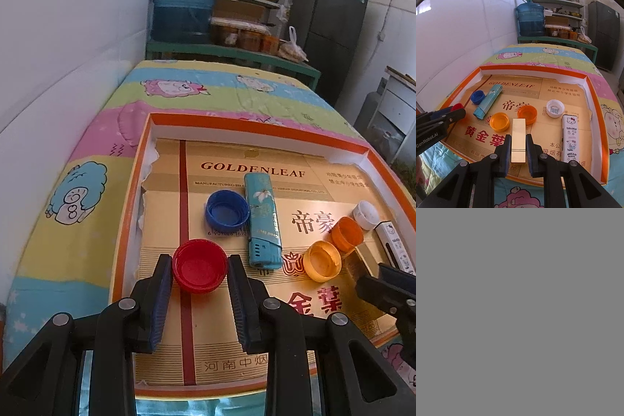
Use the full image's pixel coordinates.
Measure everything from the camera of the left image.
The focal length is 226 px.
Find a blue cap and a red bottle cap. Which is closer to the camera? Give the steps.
Blue cap: at (227, 209), depth ~ 16.1 cm
Red bottle cap: at (200, 270), depth ~ 12.1 cm
Compare the depths: 12.1 < 16.1
Closer to the camera: red bottle cap
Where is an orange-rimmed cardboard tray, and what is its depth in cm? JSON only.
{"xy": [252, 126], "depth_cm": 23.4}
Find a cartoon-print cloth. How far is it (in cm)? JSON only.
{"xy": [206, 88], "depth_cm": 38.4}
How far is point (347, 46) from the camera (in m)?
1.387
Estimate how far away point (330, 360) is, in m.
0.049
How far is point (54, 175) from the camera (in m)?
0.182
